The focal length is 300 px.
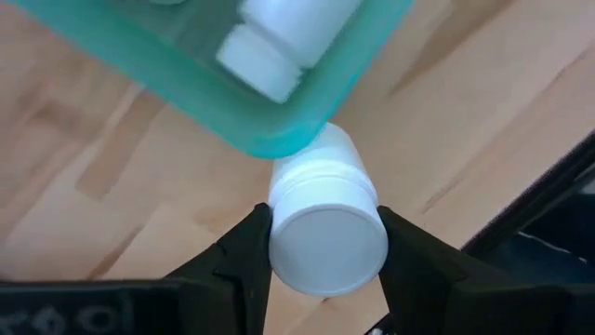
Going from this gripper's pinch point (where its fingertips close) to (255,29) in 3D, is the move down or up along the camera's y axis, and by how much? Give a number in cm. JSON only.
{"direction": "up", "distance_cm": 7.6}

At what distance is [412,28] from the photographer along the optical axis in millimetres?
164

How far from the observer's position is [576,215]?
225mm

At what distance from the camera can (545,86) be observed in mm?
186

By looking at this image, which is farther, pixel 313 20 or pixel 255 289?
pixel 313 20

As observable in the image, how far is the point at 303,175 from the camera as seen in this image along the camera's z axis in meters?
0.099

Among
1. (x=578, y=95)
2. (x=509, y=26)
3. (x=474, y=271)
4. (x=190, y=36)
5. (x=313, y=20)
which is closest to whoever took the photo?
(x=474, y=271)

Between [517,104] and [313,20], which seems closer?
[313,20]

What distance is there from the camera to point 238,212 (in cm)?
18.9

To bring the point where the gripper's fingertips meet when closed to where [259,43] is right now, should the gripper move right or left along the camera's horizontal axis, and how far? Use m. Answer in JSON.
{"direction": "left", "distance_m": 0.026}

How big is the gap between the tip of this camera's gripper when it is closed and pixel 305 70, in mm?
69

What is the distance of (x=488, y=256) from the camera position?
0.747 ft

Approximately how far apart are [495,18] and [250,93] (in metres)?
0.144

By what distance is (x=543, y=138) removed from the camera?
0.199 meters

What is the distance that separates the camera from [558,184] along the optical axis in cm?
20.9

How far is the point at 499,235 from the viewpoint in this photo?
22.1 cm

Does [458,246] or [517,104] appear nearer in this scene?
[517,104]

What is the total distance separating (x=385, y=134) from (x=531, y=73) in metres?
0.097

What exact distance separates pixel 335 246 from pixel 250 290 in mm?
28

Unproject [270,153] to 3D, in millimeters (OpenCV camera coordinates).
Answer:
(-11, -6, 111)

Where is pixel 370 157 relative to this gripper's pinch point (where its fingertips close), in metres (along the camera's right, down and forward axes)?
(0.034, -0.027, 0.078)

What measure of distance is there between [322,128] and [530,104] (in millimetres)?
163

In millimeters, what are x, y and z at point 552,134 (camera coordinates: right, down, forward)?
(169, -24, 199)

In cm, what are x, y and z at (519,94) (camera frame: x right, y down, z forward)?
(13.7, -4.7, 18.6)

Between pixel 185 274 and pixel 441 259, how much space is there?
0.056m

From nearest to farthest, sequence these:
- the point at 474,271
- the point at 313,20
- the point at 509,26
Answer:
the point at 474,271 → the point at 313,20 → the point at 509,26

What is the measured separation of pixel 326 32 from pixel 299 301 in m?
0.181
